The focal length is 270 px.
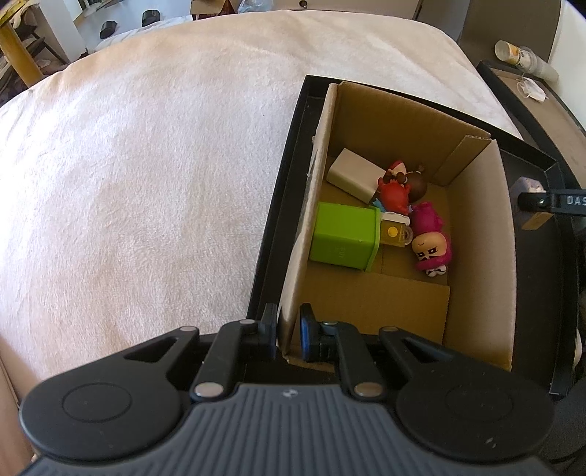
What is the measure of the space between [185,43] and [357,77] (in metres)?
0.302

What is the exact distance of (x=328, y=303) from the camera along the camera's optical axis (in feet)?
0.699

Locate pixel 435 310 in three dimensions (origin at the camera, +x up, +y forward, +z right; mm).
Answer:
(-58, 212, 130)

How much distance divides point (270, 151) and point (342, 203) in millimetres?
97

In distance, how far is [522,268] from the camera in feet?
0.775

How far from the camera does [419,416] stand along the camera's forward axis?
0.047 meters

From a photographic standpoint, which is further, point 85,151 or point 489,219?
point 85,151

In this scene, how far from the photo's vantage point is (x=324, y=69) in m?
0.330

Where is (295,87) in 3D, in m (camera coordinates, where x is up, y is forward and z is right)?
(0.205, 0.314, 0.008)

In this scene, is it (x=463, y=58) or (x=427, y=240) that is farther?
(x=463, y=58)

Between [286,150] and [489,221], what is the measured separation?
191 mm

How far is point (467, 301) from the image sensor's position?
18.9 cm

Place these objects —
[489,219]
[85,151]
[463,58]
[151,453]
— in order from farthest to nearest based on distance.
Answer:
[463,58] > [85,151] > [489,219] > [151,453]

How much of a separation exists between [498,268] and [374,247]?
3.96 inches

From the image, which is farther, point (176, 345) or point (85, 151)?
point (85, 151)

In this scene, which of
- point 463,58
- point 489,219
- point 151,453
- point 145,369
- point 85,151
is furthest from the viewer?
point 463,58

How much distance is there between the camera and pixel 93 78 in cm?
33.8

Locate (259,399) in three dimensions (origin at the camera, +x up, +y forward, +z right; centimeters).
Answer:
(-3.7, 5.7, -0.7)

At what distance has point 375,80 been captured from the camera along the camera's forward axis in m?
0.324

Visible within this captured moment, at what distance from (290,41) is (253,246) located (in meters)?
0.351

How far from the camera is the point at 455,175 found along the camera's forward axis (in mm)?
232

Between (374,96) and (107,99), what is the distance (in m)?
0.393

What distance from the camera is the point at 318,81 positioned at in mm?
283
